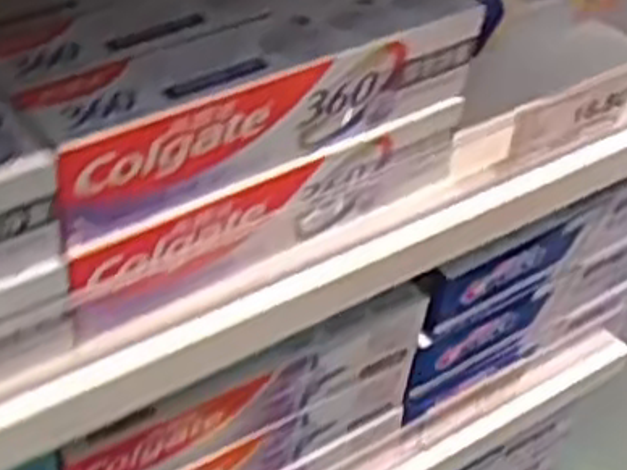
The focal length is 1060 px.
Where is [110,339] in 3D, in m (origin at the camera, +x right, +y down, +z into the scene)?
(-0.090, 0.046, 0.464)

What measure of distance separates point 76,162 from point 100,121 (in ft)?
0.06

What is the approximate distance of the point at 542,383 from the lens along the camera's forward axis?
0.80m

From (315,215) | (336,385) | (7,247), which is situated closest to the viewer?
(7,247)

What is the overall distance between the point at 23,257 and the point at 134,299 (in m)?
0.06

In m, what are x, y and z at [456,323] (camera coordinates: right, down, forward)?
(0.087, 0.054, 0.650)

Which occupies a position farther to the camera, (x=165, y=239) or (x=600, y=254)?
(x=600, y=254)

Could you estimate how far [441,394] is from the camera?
697 millimetres

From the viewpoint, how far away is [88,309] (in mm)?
449

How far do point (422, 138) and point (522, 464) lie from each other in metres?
0.41

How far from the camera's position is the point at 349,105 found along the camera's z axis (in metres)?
0.49

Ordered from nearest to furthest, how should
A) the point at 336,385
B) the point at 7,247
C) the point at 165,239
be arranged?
the point at 7,247
the point at 165,239
the point at 336,385

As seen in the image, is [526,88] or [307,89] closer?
[307,89]

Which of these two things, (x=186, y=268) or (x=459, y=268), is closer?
(x=186, y=268)

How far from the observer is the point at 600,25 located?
2.439 feet

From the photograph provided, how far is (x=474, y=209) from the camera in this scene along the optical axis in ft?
1.94

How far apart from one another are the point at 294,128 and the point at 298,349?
0.449ft

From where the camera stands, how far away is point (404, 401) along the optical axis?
675 mm

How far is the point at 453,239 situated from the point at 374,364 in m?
0.09

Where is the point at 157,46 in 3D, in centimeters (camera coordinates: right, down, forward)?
(-6.8, -8.2, 45.7)

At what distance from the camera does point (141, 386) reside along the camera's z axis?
494 mm

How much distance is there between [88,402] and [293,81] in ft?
0.56

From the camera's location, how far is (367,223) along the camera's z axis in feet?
1.78
